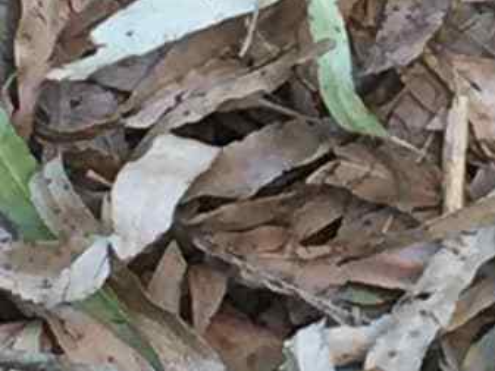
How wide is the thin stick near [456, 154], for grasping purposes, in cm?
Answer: 0.5 centimeters
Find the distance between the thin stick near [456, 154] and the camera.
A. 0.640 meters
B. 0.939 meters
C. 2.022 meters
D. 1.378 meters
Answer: A. 0.640 meters
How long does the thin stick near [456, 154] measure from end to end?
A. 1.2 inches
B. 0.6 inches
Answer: A. 1.2 inches
